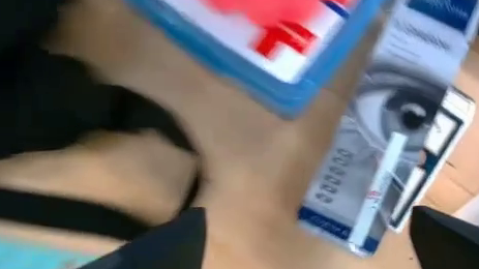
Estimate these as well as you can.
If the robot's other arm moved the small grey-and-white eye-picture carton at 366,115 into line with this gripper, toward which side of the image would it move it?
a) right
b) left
b) left
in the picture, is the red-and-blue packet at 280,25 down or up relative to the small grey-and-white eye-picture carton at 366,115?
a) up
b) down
a) up
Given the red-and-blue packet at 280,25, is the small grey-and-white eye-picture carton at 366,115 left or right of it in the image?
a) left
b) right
b) right
